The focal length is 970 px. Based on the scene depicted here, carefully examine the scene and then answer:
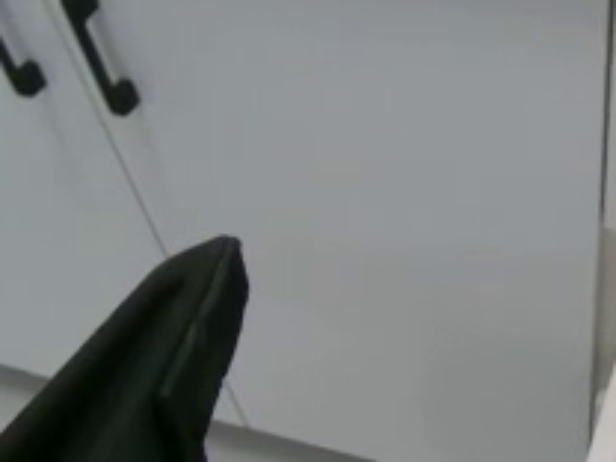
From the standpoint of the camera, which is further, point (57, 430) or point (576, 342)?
point (576, 342)

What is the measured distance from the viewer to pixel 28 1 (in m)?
0.747

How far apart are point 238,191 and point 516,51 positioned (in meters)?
0.285

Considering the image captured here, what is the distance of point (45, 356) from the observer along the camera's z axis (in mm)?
1149

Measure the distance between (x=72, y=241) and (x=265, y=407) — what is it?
243mm

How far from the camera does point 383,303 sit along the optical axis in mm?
809

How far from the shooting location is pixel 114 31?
72.9 centimetres

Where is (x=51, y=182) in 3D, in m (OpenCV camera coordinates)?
(-0.203, -0.036, 0.893)

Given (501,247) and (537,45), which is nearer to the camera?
(537,45)

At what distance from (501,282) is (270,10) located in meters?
0.252

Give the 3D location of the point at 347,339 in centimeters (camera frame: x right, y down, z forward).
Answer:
(3.6, 9.6, 87.1)

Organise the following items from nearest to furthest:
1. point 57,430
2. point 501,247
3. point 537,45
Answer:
1. point 57,430
2. point 537,45
3. point 501,247

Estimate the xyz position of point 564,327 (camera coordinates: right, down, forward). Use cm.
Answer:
(19.5, 7.4, 73.1)

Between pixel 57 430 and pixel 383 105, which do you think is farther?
pixel 383 105

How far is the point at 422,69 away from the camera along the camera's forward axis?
0.621 meters

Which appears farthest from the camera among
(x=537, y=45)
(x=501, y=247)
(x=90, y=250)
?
(x=90, y=250)

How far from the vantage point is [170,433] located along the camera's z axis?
11.0 cm

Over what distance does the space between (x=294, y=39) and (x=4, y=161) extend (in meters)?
0.348

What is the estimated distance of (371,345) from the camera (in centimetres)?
85.9

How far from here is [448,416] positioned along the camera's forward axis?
89.0 cm

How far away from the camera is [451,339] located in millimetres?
806

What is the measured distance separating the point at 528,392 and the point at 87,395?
2.437ft

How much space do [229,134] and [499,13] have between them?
250 millimetres
